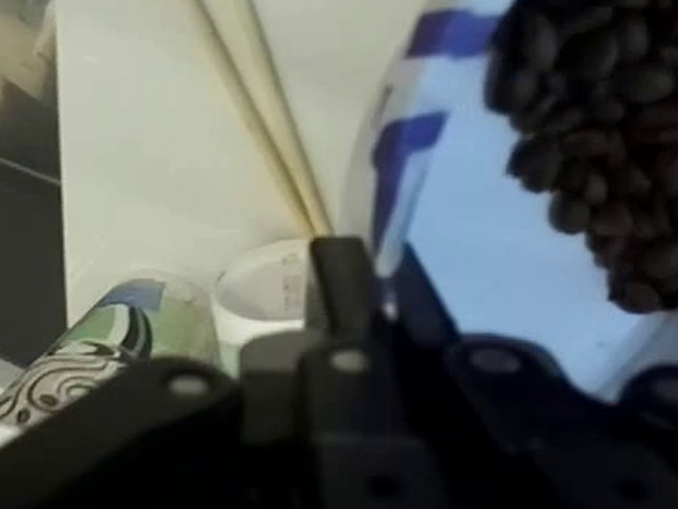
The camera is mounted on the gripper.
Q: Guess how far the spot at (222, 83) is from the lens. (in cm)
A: 41.0 cm
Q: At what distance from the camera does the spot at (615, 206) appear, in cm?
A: 19.2 cm
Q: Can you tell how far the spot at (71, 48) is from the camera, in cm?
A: 42.6 cm
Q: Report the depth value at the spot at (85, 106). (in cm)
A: 44.3 cm
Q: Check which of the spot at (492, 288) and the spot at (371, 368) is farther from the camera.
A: the spot at (492, 288)
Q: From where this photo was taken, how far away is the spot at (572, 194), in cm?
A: 18.9 cm
